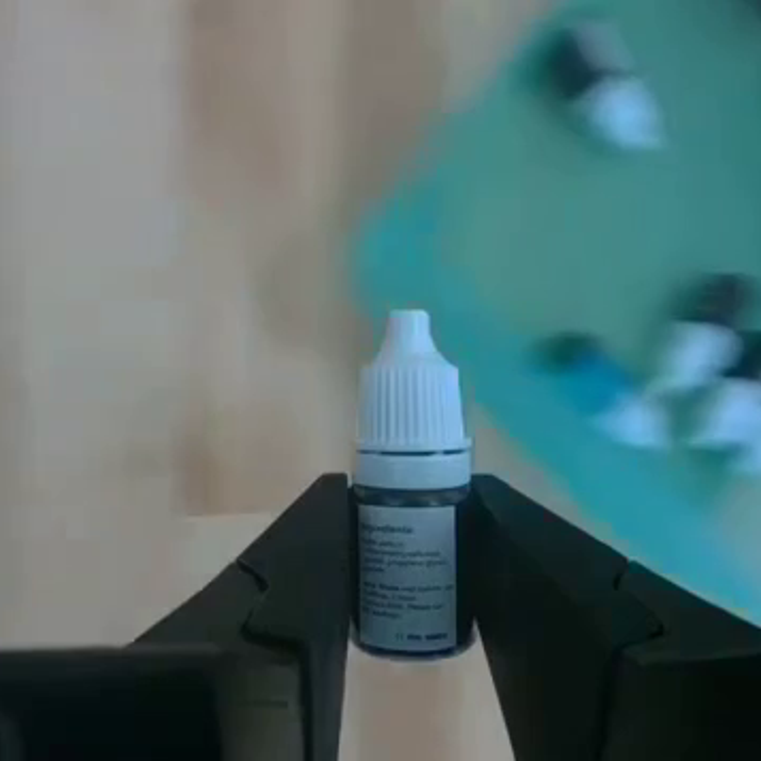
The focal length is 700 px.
The real width of the white-capped dropper bottle seen at (412,470) is roughly 1.6cm.
The maximum extent of the white-capped dropper bottle seen at (412,470) is roughly 4.9cm.
Looking through the camera, the white-capped dropper bottle seen at (412,470) is about 9.5cm away.
